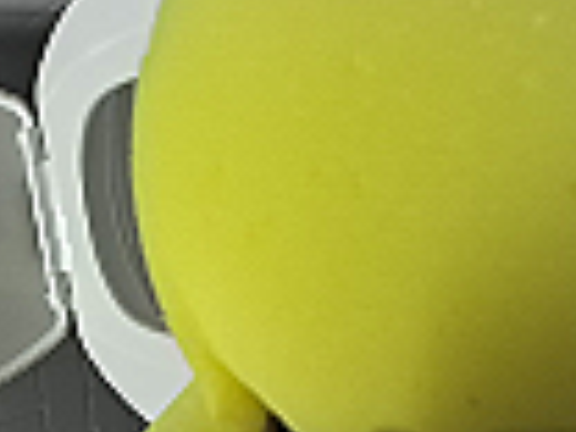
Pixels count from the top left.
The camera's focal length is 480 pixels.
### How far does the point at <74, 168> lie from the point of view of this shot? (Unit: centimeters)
About 47.3 cm.

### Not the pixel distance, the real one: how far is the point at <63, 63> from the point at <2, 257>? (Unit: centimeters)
~22.8 cm

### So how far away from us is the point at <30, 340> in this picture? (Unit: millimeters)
Roughly 518 mm from the viewpoint.

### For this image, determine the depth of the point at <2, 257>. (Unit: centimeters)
Close to 50.8 cm.

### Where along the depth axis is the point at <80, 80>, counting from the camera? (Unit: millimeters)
Depth: 430 mm.

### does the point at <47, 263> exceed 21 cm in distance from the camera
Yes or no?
yes

